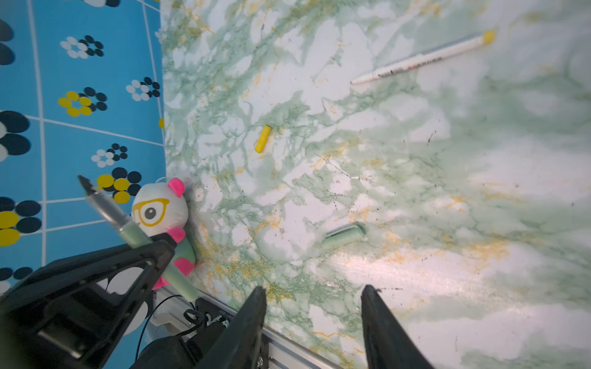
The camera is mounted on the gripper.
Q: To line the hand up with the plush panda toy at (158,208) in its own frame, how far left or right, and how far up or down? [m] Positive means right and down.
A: (-0.281, +0.128)
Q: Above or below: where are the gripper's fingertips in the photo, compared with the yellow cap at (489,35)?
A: Below
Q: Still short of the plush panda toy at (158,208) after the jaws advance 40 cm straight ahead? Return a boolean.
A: False
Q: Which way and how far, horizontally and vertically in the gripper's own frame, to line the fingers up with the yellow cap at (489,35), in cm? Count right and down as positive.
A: (+15.8, -11.4)
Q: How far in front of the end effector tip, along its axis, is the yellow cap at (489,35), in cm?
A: 15.4
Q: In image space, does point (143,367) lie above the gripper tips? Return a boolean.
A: False
